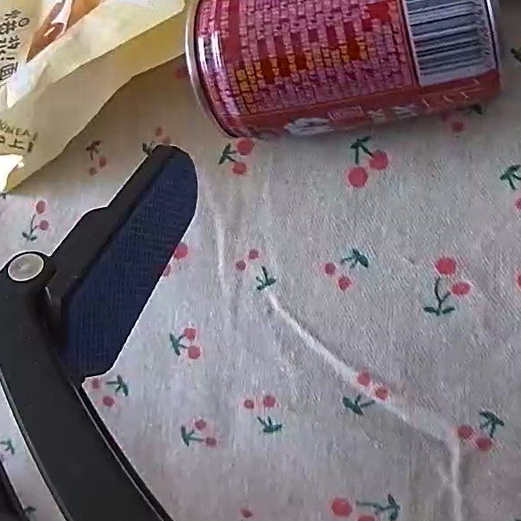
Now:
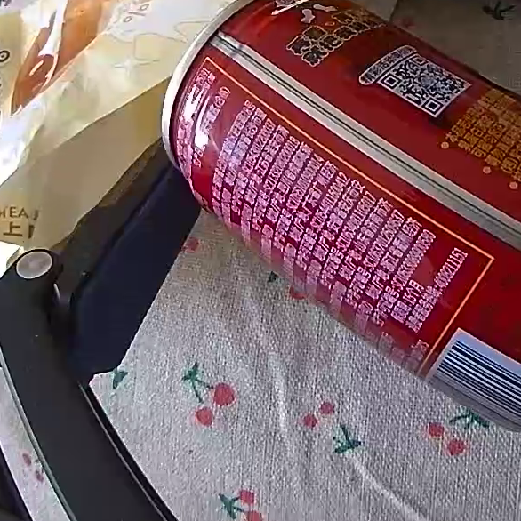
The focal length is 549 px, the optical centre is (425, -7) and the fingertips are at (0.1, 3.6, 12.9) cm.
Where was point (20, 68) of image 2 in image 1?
[36, 31]
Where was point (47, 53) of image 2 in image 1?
[59, 21]
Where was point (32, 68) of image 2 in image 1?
[46, 32]
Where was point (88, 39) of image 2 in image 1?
[90, 9]
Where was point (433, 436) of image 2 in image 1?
[328, 274]
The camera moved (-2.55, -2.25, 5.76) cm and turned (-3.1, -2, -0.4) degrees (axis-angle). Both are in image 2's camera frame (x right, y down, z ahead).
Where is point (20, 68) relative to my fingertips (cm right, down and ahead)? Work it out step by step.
In image 1: (36, 31)
Lens distortion: too large to triangulate
Depth ~ 14.6 cm
Right of the camera ~ -13.6 cm
Down from the camera ~ 2.5 cm
Offset = (right, down, depth) - fingertips = (-13.6, 2.5, 14.6) - (0.1, 3.6, 12.9) = (-13.7, -1.1, 1.7) cm
Is that point where the fingertips would close? no
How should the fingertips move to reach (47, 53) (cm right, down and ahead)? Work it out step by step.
In image 1: (59, 21)
Lens distortion: too large to triangulate
Depth ~ 14.5 cm
Right of the camera ~ -12.1 cm
Down from the camera ~ 1.9 cm
Offset = (right, down, depth) - fingertips = (-12.1, 1.9, 14.5) - (0.1, 3.6, 12.9) = (-12.2, -1.7, 1.6) cm
Is that point where the fingertips would close? no
